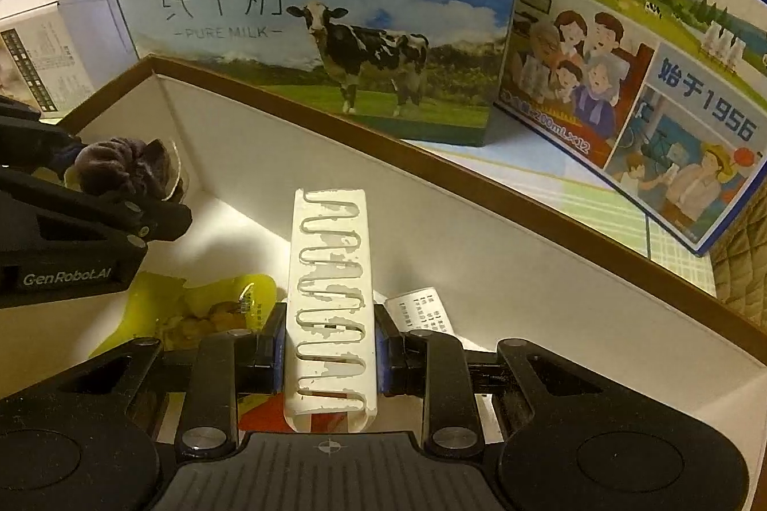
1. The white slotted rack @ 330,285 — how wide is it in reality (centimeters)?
2.5 cm.
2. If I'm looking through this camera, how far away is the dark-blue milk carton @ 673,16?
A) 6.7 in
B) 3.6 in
A) 6.7 in
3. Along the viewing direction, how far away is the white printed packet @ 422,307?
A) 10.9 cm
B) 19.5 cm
B) 19.5 cm
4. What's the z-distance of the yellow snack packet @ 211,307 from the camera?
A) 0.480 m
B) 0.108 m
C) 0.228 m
C) 0.228 m
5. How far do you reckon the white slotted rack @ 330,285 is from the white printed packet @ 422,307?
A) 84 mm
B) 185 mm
A) 84 mm
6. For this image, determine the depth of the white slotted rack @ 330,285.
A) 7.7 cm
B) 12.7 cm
B) 12.7 cm
